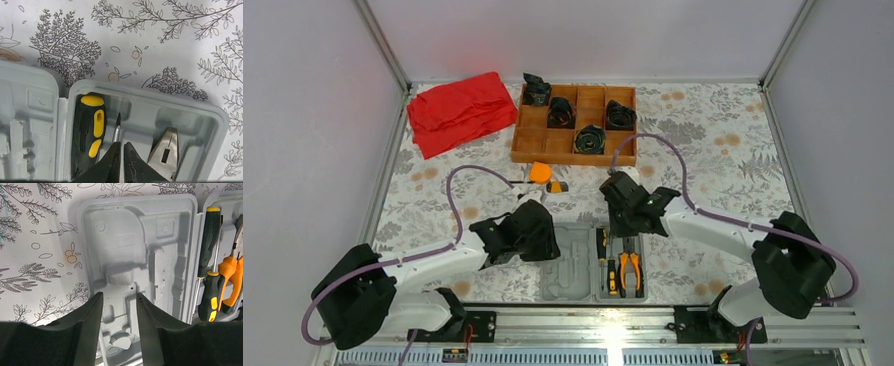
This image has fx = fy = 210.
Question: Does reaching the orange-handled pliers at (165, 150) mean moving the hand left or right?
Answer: right

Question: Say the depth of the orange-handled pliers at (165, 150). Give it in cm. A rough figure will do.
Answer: 17 cm

